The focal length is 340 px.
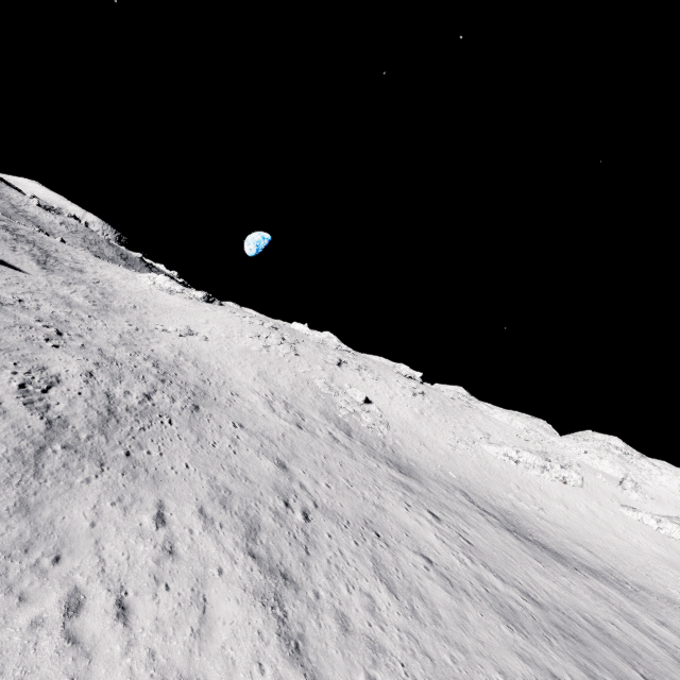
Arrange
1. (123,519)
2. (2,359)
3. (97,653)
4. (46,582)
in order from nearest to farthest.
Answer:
(97,653) < (46,582) < (123,519) < (2,359)

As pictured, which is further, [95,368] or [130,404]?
[95,368]

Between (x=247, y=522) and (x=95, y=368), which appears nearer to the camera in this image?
(x=247, y=522)

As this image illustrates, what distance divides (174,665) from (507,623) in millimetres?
12723

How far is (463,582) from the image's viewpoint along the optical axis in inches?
596

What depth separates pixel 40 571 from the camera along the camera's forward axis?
8008 millimetres

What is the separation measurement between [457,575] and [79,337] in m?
27.0

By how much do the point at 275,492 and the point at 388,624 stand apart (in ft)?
22.2

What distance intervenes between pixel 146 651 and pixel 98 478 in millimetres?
6039

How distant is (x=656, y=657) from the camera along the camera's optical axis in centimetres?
1584

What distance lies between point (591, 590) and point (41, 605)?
27.4 m

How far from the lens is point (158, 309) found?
43.5 m

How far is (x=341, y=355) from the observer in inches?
2095

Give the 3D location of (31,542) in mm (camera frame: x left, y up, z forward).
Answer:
(7723, -5065, 8508)

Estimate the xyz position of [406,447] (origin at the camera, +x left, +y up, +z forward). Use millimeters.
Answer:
(-6885, -11181, 35250)

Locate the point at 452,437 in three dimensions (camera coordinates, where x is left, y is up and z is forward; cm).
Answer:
(-1414, -1226, 4288)

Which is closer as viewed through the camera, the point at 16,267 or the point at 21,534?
the point at 21,534

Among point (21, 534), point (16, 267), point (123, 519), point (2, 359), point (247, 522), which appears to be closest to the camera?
point (21, 534)

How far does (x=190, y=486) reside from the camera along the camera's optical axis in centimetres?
1339

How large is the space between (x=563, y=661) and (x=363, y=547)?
27.0ft

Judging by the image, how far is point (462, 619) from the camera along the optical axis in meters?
12.8

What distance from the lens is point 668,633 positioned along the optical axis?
19.6 m

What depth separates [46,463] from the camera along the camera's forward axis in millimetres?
11023
